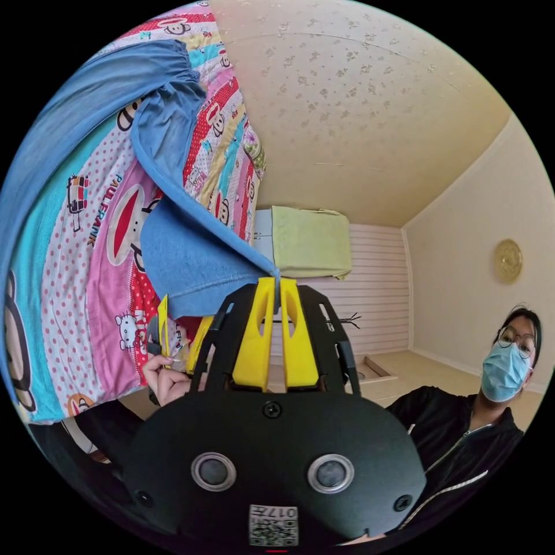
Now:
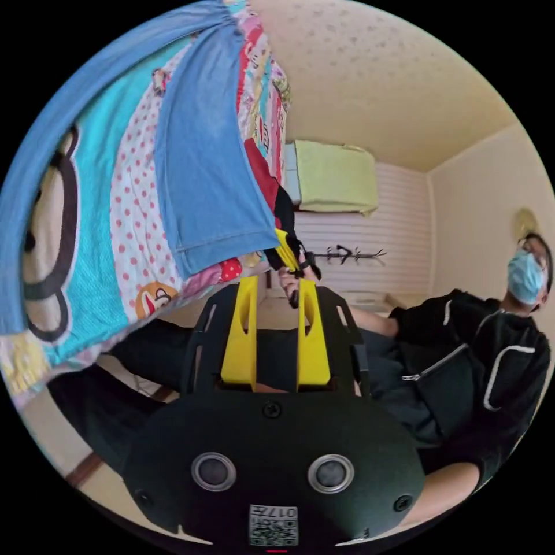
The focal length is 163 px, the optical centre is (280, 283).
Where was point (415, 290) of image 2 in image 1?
[394, 349]
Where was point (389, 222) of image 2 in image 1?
[364, 284]
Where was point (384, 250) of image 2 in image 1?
[360, 312]
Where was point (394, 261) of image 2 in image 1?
[371, 322]
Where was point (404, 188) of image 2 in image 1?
[378, 247]
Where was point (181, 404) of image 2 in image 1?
on the gripper
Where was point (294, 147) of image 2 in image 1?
[271, 212]
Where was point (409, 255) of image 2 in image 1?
[386, 315]
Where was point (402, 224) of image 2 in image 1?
[377, 284]
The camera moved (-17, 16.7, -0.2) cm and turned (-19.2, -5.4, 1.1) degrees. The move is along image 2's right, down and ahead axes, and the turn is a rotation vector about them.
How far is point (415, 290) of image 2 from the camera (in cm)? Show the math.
In image 1: (394, 349)
Lens distortion: too large to triangulate
Estimated depth ≈ 217.3 cm
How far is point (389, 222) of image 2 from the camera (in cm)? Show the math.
In image 1: (364, 284)
Lens distortion: too large to triangulate
Estimated depth ≈ 203.6 cm
